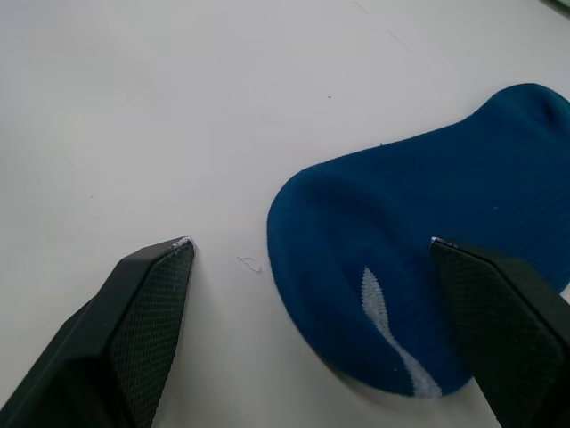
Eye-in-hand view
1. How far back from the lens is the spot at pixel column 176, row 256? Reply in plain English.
The camera is separated from the spot at pixel column 176, row 256 by 0.088m.
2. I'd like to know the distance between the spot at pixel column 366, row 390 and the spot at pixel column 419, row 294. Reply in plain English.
The segment joining the spot at pixel column 366, row 390 and the spot at pixel column 419, row 294 has a length of 0.029m.
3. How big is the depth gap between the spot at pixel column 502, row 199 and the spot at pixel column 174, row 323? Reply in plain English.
The distance from the camera to the spot at pixel column 502, row 199 minus the distance to the spot at pixel column 174, row 323 comes out to 0.039m.
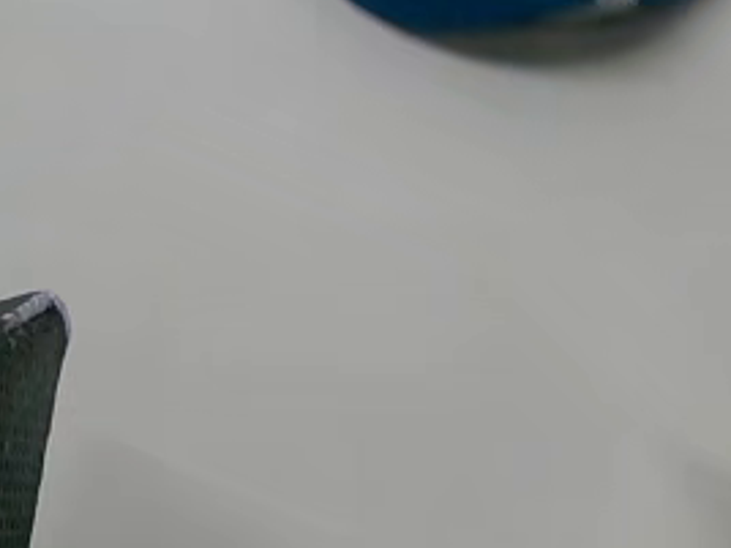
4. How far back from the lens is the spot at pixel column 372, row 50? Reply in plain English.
The camera is separated from the spot at pixel column 372, row 50 by 0.192m.
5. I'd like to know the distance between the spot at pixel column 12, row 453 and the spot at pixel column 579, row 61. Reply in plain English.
The segment joining the spot at pixel column 12, row 453 and the spot at pixel column 579, row 61 has a length of 0.136m.
